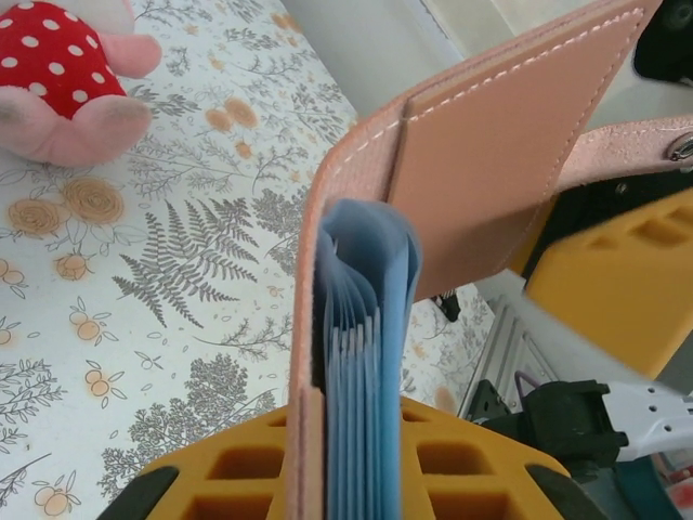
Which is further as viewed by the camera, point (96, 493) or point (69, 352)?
point (69, 352)

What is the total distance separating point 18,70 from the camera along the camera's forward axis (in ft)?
0.824

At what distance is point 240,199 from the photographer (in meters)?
0.412

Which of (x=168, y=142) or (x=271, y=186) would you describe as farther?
(x=271, y=186)

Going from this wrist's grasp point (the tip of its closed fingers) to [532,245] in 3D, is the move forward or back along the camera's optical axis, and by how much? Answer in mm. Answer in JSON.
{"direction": "forward", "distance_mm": 73}

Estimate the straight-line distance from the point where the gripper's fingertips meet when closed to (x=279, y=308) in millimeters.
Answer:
296

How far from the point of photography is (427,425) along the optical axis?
7.6cm

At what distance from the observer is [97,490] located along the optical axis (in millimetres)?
232

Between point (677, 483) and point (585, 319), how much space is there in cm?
83.6

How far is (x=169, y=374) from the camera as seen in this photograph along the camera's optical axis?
0.946 ft

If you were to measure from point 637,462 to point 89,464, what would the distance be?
821 millimetres

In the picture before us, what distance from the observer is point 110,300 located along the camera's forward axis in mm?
283

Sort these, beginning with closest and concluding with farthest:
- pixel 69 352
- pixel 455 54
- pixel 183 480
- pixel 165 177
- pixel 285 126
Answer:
pixel 183 480, pixel 69 352, pixel 165 177, pixel 285 126, pixel 455 54

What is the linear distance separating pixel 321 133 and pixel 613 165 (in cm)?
46.1

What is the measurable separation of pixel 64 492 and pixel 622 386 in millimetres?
448

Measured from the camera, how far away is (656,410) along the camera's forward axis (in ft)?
1.238

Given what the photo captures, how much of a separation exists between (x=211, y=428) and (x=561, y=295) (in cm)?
25.8

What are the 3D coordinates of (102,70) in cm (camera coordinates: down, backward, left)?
(-12.7, -28.2, 16.0)

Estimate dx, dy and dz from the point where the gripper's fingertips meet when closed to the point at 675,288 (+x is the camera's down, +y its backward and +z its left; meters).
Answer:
(-0.029, -0.001, -0.073)

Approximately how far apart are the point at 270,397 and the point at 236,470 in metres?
0.275

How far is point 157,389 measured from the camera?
278 mm

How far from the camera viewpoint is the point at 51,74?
0.259m

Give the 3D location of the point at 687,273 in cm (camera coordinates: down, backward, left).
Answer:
(0.3, -9.3, -7.6)

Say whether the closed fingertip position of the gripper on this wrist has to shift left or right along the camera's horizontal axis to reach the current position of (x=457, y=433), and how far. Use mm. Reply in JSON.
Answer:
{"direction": "right", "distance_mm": 18}

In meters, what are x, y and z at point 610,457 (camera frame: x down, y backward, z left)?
(0.176, -0.376, -0.239)

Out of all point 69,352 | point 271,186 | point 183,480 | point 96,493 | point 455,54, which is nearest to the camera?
point 183,480

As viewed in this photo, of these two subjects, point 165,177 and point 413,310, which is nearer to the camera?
point 165,177
